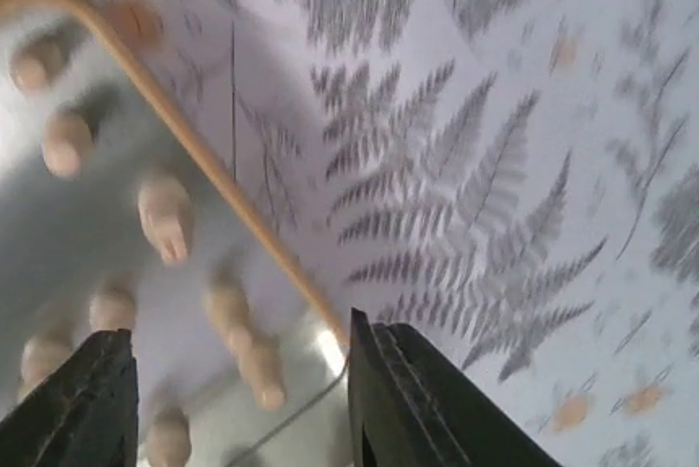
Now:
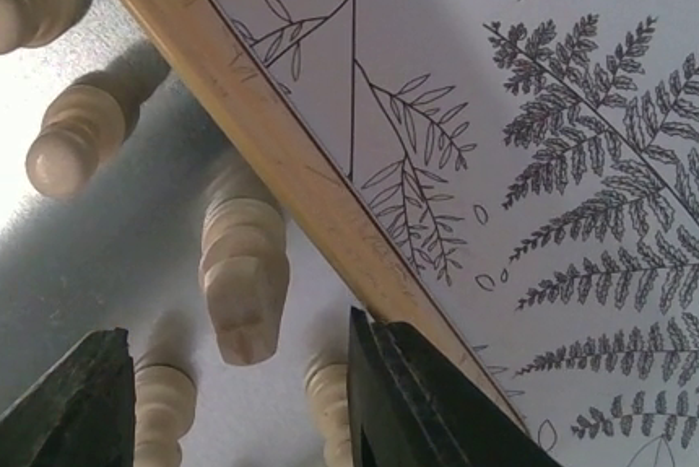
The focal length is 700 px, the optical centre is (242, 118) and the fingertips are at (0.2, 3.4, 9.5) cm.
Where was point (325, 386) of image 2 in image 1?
[228, 305]
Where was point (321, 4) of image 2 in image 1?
[213, 60]
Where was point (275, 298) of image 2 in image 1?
[187, 240]
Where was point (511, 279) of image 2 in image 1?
[332, 224]
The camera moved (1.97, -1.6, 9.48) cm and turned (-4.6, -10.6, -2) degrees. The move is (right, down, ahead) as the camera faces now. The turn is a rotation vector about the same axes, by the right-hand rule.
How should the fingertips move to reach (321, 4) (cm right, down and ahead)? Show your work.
Same point in image 1: (213, 60)
Lens distortion: small
Corrected for the turn = (213, 60) rotated by (4.6, 10.6, 2) degrees = (347, 3)
Parallax in x = 347 - 321 = 26 px
Pixels from centre = 347 - 242 = 105 px
Depth = (focal length * move right - pixels from centre * move ahead) / parallax = (700 * 1.97 - 105 * 9.48) / 26 = (1379 - 995.4) / 26 = 383.6 / 26 = 14.8 cm
Right of the camera = (x - centre x) * depth / focal length = (321 - 242) * 14.8 / 700 = 1.7 cm
Down from the camera = (y - centre y) * depth / focal length = (4 - 118) * 14.8 / 700 = -2.4 cm
Offset = (right, down, depth) - fingertips = (1.7, -2.4, 14.8) - (0.2, 3.4, 9.5) = (1.5, -5.8, 5.3) cm
Would closing now pinch that exact spot? no
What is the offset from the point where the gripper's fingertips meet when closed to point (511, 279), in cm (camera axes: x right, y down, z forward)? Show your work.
Same point in image 1: (332, 224)
Lens distortion: small
Corrected for the turn = (332, 224) rotated by (4.6, 10.6, 2) degrees = (464, 176)
Parallax in y = 176 - 279 = -103 px
Pixels from centre = 176 - 118 = 58 px
Depth = (focal length * move down - pixels from centre * move ahead) / parallax = (700 * (-1.6) - 58 * 9.48) / (-103) = (-1120 - 549.84) / (-103) = -1669.84 / (-103) = 16.2 cm
Right of the camera = (x - centre x) * depth / focal length = (511 - 242) * 16.2 / 700 = 6.2 cm
Down from the camera = (y - centre y) * depth / focal length = (279 - 118) * 16.2 / 700 = 3.7 cm
Offset = (right, down, depth) - fingertips = (6.2, 3.7, 16.2) - (0.2, 3.4, 9.5) = (6.0, 0.3, 6.7) cm
Would closing now pinch that exact spot? no
